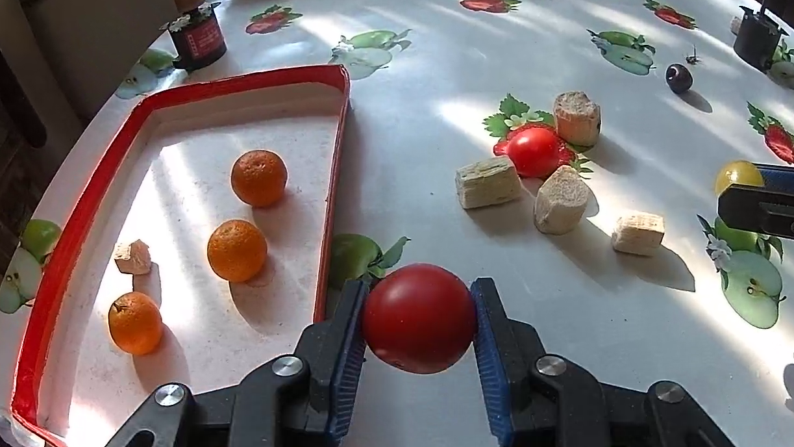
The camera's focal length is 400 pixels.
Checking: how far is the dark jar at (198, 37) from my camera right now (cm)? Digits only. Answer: 37.1
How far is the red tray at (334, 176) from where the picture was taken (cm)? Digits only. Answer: 22.5
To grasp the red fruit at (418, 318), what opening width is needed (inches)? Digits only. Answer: 1.2
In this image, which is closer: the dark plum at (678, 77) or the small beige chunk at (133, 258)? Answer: small beige chunk
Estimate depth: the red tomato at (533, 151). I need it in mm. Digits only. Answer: 241
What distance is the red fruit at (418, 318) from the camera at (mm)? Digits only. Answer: 99
